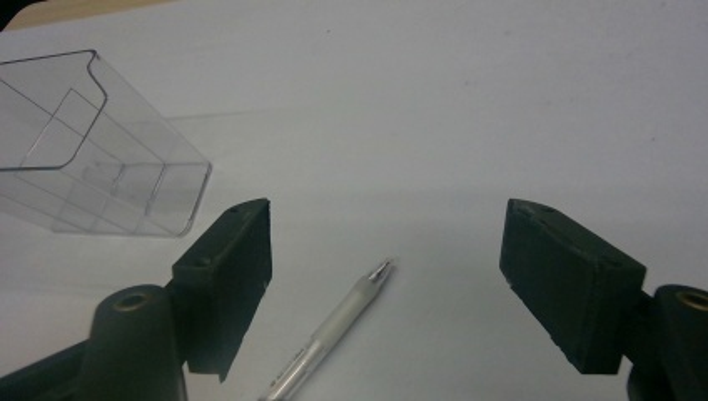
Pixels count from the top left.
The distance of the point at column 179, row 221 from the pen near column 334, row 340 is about 14 cm.
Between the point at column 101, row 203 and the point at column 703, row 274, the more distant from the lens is the point at column 101, row 203.
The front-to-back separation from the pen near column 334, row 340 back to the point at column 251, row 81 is 12 cm.
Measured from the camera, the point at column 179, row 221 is 24 cm away.
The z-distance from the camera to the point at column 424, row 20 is 28 cm.
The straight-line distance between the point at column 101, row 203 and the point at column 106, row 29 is 31 cm.
